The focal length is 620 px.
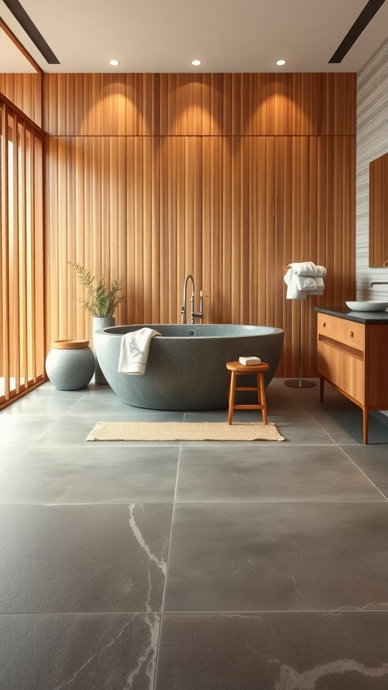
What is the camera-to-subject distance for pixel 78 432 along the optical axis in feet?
12.9

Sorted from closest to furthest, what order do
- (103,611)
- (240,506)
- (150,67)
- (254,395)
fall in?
1. (103,611)
2. (240,506)
3. (254,395)
4. (150,67)

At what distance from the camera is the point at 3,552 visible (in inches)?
84.9

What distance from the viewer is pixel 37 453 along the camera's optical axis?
136 inches

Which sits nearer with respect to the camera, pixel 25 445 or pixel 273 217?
pixel 25 445

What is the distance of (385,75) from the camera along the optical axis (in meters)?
4.95

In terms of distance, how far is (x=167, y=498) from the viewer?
2691 millimetres

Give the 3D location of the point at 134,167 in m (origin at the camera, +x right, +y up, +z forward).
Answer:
(-0.57, 1.70, 5.93)

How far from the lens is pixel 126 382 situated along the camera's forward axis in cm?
459

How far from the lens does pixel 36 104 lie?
229 inches

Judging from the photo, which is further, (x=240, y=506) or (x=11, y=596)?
(x=240, y=506)

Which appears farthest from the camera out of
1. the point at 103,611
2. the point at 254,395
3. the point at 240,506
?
the point at 254,395

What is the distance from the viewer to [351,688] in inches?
55.8

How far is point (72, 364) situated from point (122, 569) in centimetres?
351

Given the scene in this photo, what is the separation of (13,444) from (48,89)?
3.75 metres

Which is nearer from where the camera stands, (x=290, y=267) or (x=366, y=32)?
(x=366, y=32)

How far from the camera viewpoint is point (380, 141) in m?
5.09

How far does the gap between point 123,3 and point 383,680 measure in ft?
14.6

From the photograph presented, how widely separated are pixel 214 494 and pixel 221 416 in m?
1.71

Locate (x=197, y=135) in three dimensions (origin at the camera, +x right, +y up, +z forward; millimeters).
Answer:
(29, 1998, 5895)

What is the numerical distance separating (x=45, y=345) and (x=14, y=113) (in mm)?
2118

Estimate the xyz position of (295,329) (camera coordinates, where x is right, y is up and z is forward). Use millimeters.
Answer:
(984, 147, 6008)

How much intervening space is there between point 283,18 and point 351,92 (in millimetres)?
1420
